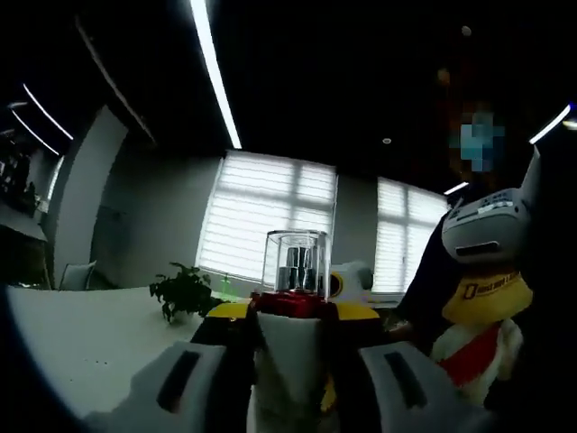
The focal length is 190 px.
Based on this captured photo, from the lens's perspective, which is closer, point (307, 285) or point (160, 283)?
point (307, 285)

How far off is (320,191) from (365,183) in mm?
756

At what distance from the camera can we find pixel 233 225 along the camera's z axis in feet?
8.319

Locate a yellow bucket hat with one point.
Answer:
(486,296)

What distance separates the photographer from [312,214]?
2.660 metres

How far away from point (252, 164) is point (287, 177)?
1.846 ft

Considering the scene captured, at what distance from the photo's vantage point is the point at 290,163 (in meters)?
2.827

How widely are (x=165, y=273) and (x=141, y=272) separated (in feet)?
1.577

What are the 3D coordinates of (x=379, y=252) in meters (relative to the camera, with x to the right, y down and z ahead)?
(1.270, 0.535, 2.567)

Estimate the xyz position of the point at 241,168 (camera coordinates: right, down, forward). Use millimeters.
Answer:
(-782, -719, 2752)

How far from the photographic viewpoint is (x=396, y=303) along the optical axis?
220.5 cm

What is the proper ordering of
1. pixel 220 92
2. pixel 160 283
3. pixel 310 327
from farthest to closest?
pixel 220 92
pixel 160 283
pixel 310 327

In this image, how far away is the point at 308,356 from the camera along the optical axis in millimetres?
74

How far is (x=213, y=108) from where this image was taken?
2158 millimetres

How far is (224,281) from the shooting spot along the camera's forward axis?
167.9 cm

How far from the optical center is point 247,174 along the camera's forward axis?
2.733 m

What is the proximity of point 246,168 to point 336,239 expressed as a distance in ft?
5.506

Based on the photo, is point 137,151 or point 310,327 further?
point 137,151
